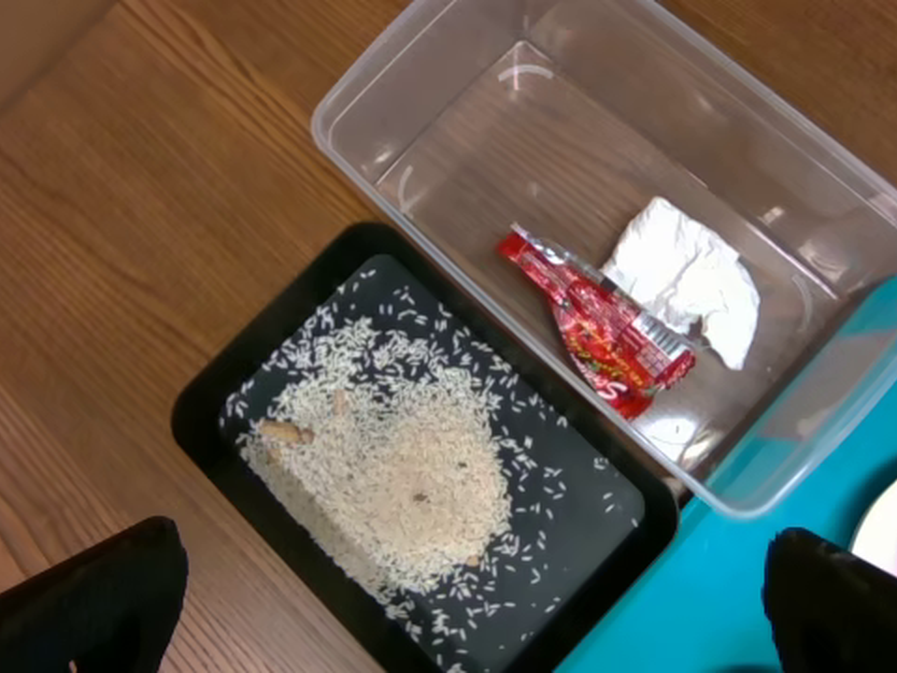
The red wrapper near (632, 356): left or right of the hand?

Measured against the claw, the red wrapper near (632, 356) lies right.

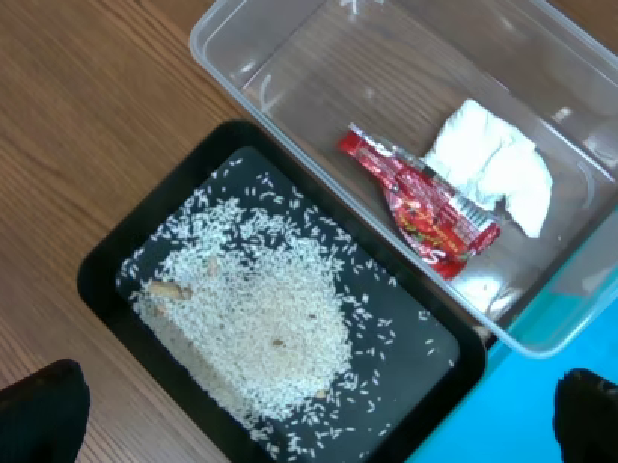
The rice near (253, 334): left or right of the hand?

Measured against the claw, the rice near (253, 334) lies left.

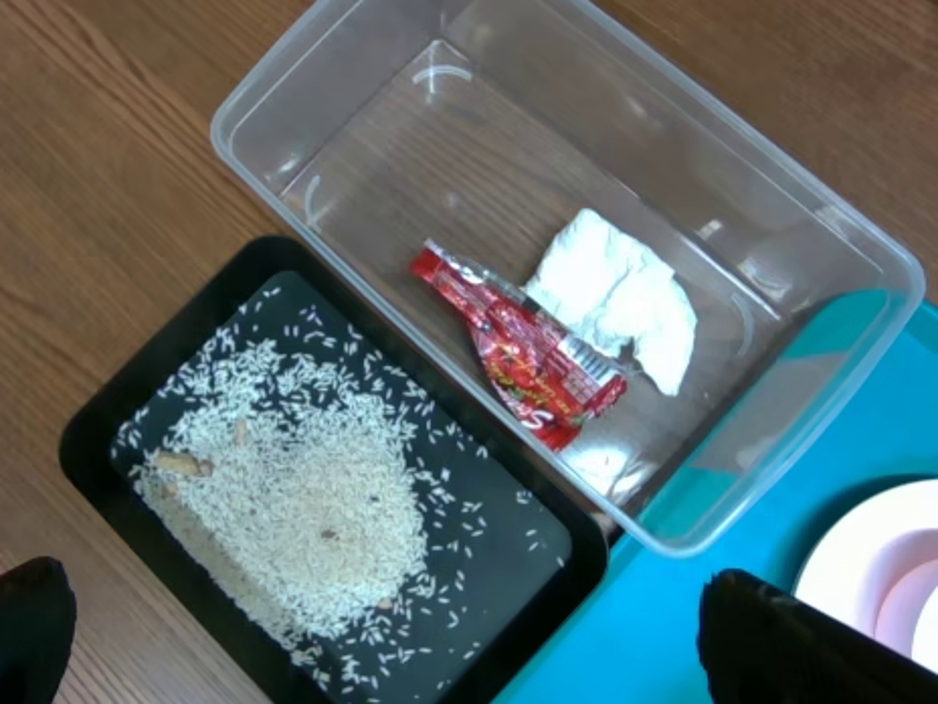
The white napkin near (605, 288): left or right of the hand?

Measured against the claw, the white napkin near (605, 288) lies right.

